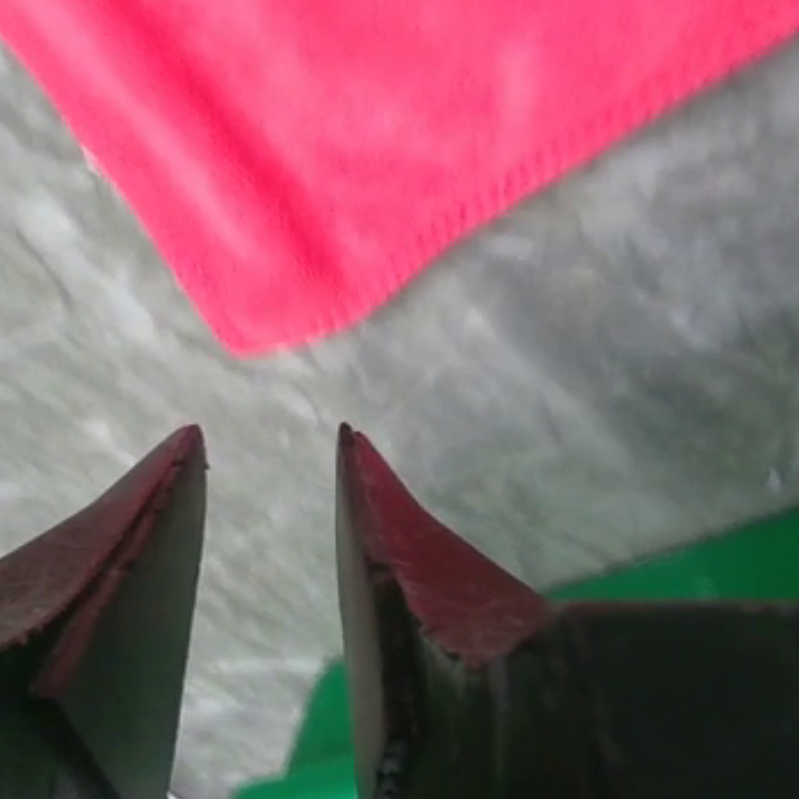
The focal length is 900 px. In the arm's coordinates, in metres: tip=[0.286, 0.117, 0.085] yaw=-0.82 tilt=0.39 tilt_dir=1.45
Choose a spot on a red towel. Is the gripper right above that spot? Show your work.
Red towel: pixel (329, 23)
Going straight down, the gripper lands at: (358, 254)
Error right in the image ≈ -0.007 m
Error up in the image ≈ 0.051 m
Image right, in the arm's axes = (cos(yaw), sin(yaw)) = (cos(-0.82), sin(-0.82)) = (0.682, -0.731)
Image up, in the arm's axes = (-sin(yaw), cos(yaw)) = (0.731, 0.682)
Move = error right × image right + error up × image up = -0.007 × (0.682, -0.731) + 0.051 × (0.731, 0.682) = (0.033, 0.040) m
Goal = tip + move = (0.286, 0.117) + (0.033, 0.040) = (0.319, 0.157) m
Length of the move = √(0.033² + 0.040²) = 0.052 m
Lined up (within 0.02 m)? 0.052 ≥ 0.02, so no
